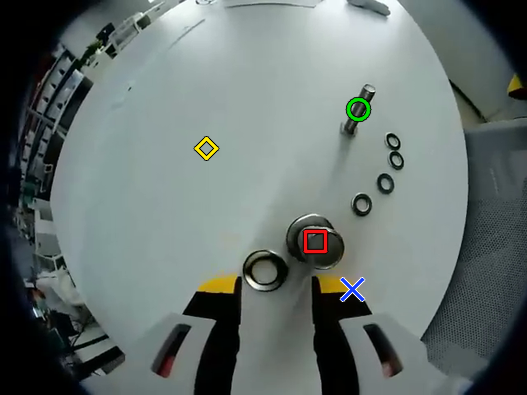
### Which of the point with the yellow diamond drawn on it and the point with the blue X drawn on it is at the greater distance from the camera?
the point with the yellow diamond drawn on it

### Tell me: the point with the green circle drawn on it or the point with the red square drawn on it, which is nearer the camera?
the point with the red square drawn on it

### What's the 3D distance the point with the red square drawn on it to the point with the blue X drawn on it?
39 mm

